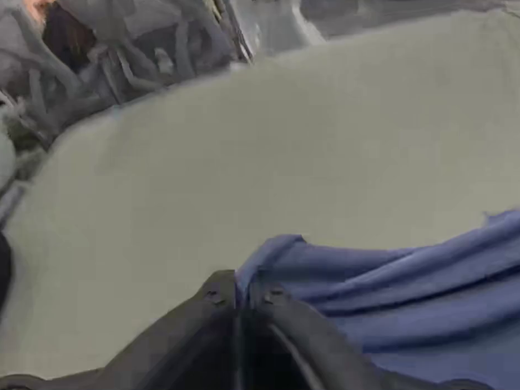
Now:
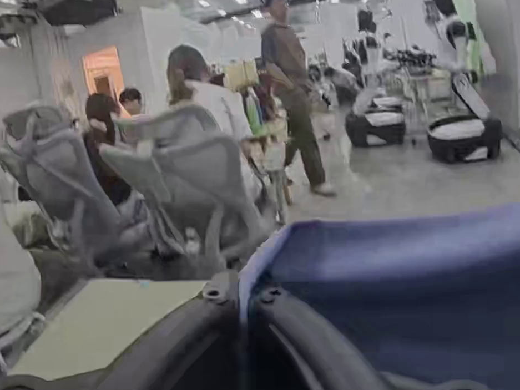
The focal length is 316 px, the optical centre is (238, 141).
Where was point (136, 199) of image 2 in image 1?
[96, 59]
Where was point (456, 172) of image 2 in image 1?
[408, 4]
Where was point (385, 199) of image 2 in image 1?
[341, 34]
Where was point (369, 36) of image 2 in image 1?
out of view
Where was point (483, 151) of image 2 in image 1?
out of view
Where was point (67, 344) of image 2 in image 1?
[49, 184]
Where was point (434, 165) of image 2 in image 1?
[385, 1]
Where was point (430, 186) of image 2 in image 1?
[384, 18]
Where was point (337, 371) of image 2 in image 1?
on the gripper
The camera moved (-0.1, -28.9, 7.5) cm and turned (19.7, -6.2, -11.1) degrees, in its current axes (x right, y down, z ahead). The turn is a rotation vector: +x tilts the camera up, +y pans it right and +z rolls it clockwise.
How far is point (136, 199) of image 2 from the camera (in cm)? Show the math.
Same point in image 1: (96, 59)
Lens distortion: too large to triangulate
Depth by eye ~ 156.3 cm
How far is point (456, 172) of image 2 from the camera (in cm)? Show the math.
Same point in image 1: (408, 4)
Lens distortion: too large to triangulate
Depth by eye ~ 225.8 cm
